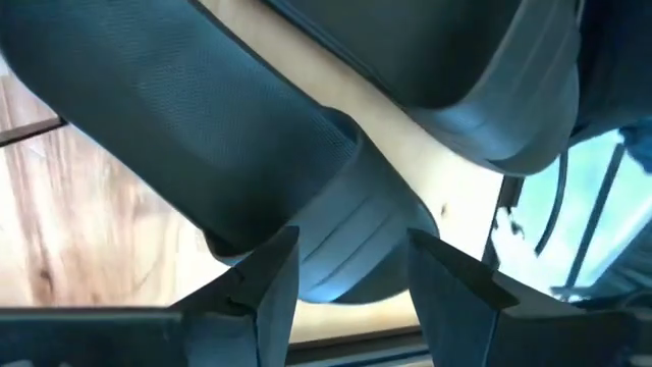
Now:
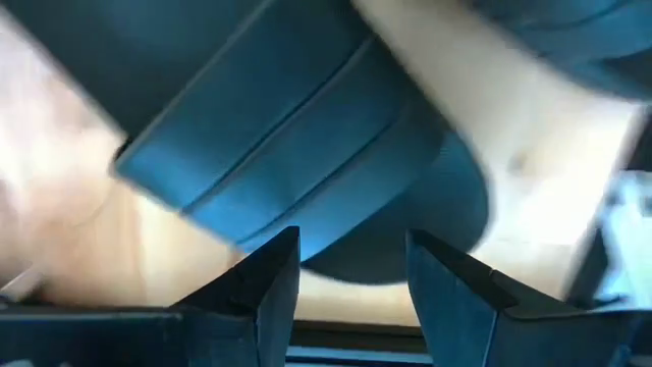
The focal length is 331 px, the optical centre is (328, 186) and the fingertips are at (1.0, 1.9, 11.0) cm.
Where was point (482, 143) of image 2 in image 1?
[424, 198]
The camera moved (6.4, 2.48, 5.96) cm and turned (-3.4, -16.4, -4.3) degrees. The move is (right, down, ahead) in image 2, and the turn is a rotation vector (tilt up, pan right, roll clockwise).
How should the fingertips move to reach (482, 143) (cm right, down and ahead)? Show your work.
Match in image 1: (424, 198)
Lens distortion: small
Corrected for the turn = (424, 198) rotated by (3.4, 16.4, 4.3) degrees = (539, 191)
Parallax in x = 539 - 482 = 57 px
Pixels from centre = 539 - 328 = 211 px
Depth = (focal length × move right - pixels from centre × move ahead) / parallax = (331 × 6.4 - 211 × 5.96) / 57 = (2118.4 - 1257.56) / 57 = 860.84 / 57 = 15.1 cm
Right of the camera = (x - centre x) × depth / focal length = (482 - 328) × 15.1 / 331 = 7.0 cm
Down from the camera = (y - centre y) × depth / focal length = (143 - 186) × 15.1 / 331 = -2.0 cm
From the fingertips = (right, down, depth) - fingertips = (7.0, -2.0, 15.1) - (1.0, 1.9, 11.0) = (6.0, -3.9, 4.1) cm
Between the fingers? no
